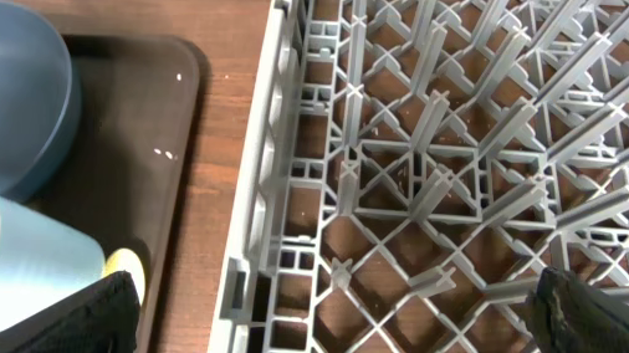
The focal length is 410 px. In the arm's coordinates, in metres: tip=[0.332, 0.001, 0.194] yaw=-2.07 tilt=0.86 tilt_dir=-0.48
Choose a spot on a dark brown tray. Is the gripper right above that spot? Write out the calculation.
Dark brown tray: at (110, 195)
Going straight down, the gripper lands at: (333, 329)
Gap right in the picture ≈ -0.177 m
Gap up in the picture ≈ 0.094 m
Picture right, in the arm's axes = (cos(yaw), sin(yaw)) = (cos(-2.07), sin(-2.07)) = (-0.479, -0.878)
Picture up, in the arm's axes = (-sin(yaw), cos(yaw)) = (0.878, -0.479)
Move = gap right × picture right + gap up × picture up = -0.177 × (-0.479, -0.878) + 0.094 × (0.878, -0.479) = (0.167, 0.110) m
Target = tip + move = (0.332, 0.001) + (0.167, 0.110) = (0.499, 0.111) m
Length of the move = √(0.167² + 0.110²) = 0.200 m
Lined up (within 0.02 m)? 0.200 ≥ 0.02, so no
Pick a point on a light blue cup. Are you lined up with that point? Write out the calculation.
Light blue cup: at (15, 260)
Going straight down, the gripper lands at: (333, 329)
Gap right in the picture ≈ -0.171 m
Gap up in the picture ≈ 0.029 m
Picture right, in the arm's axes = (cos(yaw), sin(yaw)) = (cos(-2.07), sin(-2.07)) = (-0.479, -0.878)
Picture up, in the arm's axes = (-sin(yaw), cos(yaw)) = (0.878, -0.479)
Move = gap right × picture right + gap up × picture up = -0.171 × (-0.479, -0.878) + 0.029 × (0.878, -0.479) = (0.107, 0.136) m
Target = tip + move = (0.332, 0.001) + (0.107, 0.136) = (0.439, 0.137) m
Length of the move = √(0.107² + 0.136²) = 0.173 m
Lined up (within 0.02 m)? 0.173 ≥ 0.02, so no
